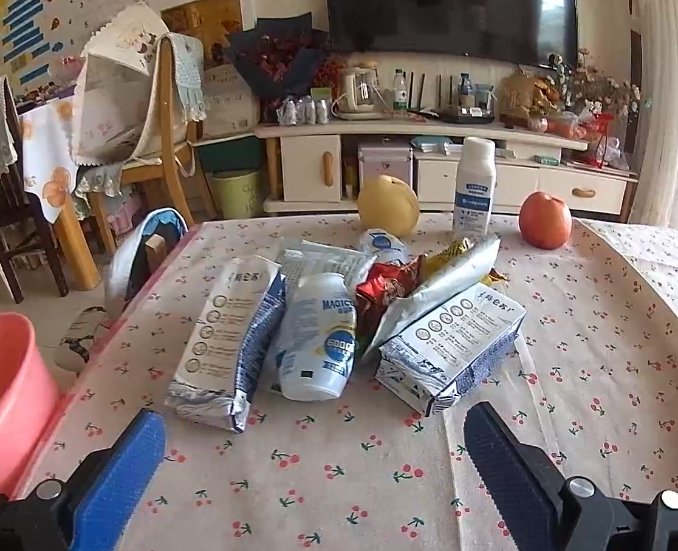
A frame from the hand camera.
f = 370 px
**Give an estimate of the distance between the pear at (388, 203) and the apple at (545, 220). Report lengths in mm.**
211 mm.

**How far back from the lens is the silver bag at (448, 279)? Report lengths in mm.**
249 mm.

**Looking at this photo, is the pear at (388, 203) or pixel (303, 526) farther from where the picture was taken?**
The pear at (388, 203).

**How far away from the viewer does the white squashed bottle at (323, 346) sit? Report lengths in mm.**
236 mm.

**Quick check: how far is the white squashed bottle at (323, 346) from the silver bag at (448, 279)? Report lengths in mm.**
96 mm.

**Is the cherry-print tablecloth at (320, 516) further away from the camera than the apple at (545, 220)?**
No.

